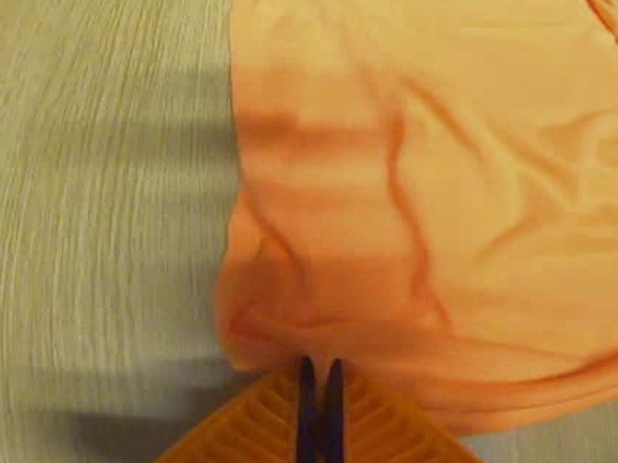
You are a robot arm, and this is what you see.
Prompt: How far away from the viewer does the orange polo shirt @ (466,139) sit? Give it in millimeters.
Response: about 214 mm

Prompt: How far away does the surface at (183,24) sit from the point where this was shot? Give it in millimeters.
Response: about 238 mm

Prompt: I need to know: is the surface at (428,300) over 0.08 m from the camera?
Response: yes

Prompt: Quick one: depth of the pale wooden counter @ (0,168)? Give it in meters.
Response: about 0.193 m

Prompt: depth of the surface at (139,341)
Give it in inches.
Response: about 6.7 in

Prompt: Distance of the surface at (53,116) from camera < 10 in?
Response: yes

